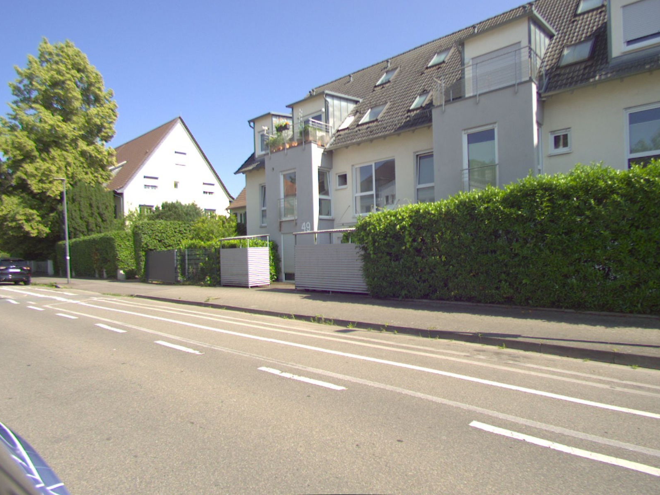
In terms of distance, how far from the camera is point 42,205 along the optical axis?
34519mm

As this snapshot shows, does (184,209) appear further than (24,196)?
Yes

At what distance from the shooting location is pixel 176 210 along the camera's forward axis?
37883mm

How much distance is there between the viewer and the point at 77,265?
2963 cm

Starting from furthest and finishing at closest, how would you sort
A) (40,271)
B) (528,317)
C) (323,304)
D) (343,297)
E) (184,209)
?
(184,209)
(40,271)
(343,297)
(323,304)
(528,317)

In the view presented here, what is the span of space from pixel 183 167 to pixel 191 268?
27333mm

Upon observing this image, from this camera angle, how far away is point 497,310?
30.9 feet

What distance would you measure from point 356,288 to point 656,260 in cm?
742

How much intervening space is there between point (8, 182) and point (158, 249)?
19.7 meters

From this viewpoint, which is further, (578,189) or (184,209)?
(184,209)

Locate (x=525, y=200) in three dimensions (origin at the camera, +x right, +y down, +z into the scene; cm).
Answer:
(420, -98, 866)

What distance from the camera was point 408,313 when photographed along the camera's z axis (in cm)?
983

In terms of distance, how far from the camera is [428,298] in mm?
10985

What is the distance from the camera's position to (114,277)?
82.9 feet

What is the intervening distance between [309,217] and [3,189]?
28324 millimetres

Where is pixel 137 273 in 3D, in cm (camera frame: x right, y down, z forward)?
(-1049, 138, 2302)

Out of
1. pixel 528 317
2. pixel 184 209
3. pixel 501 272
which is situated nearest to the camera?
pixel 528 317

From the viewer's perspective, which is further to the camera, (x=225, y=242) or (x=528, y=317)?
(x=225, y=242)

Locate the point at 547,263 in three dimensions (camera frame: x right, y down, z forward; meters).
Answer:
(4.56, 0.32, 8.44)

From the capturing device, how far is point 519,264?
878 centimetres

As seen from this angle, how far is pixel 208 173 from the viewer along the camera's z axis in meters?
46.0

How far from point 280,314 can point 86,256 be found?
22581mm

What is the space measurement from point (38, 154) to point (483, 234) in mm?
36373
